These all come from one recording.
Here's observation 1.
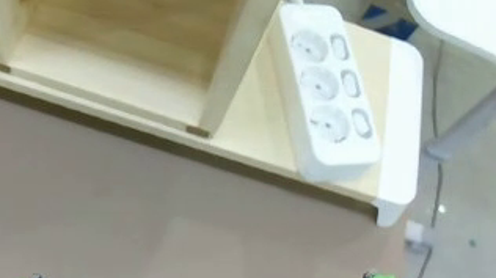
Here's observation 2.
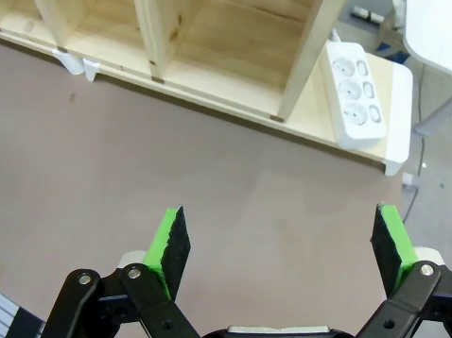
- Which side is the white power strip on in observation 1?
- Right
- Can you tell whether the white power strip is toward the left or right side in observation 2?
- Right
